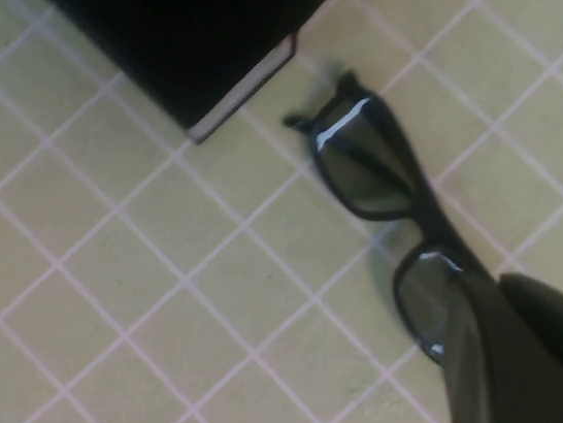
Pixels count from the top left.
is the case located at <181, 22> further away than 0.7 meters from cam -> nope
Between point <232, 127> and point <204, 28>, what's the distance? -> 0.048 meters
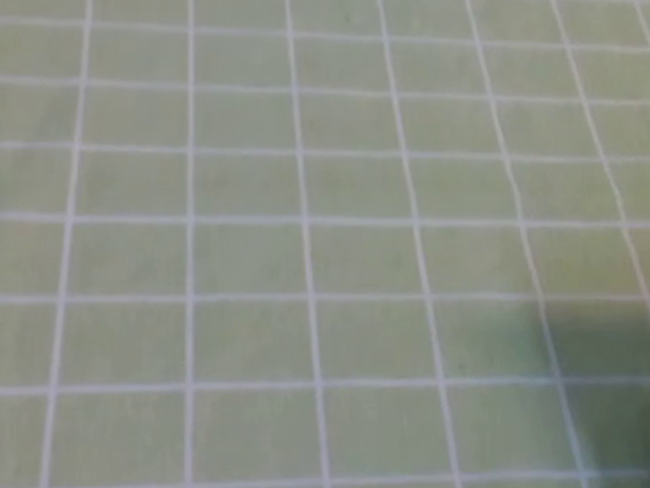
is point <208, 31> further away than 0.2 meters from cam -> yep
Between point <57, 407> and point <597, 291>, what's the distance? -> 0.223 meters
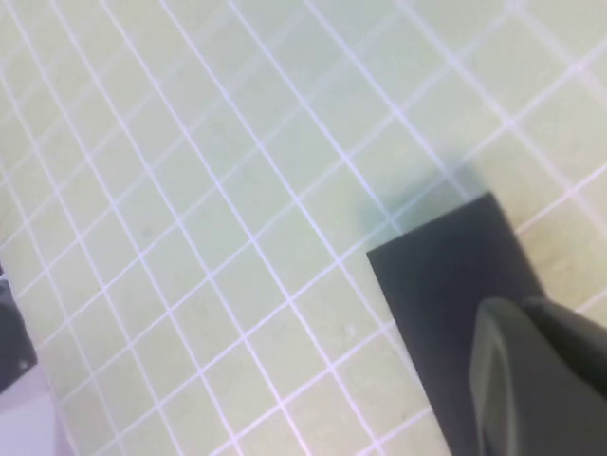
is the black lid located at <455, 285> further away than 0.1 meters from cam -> yep
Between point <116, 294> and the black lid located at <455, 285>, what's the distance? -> 0.249 meters
